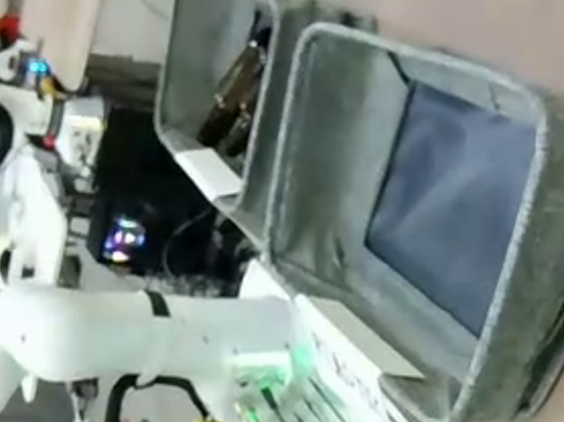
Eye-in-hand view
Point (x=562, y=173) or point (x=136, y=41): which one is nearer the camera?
point (x=562, y=173)
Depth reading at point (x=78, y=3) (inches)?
76.2
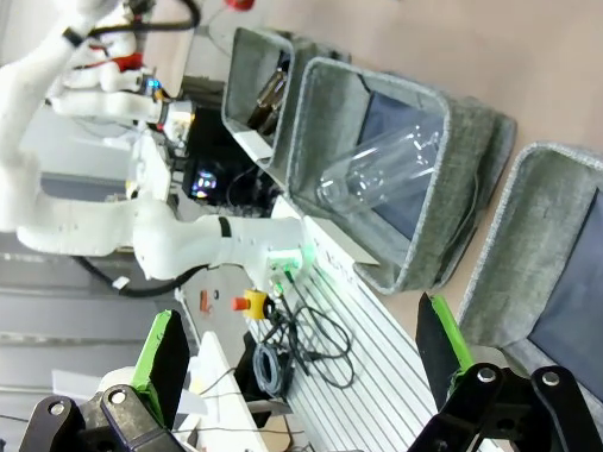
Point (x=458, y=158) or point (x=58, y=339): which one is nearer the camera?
point (x=458, y=158)
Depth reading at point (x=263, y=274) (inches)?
40.6
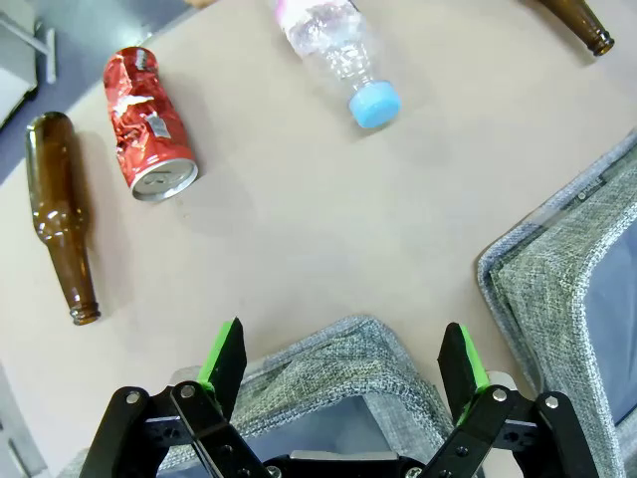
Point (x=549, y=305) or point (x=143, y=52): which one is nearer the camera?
point (x=549, y=305)
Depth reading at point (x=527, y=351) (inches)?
8.2
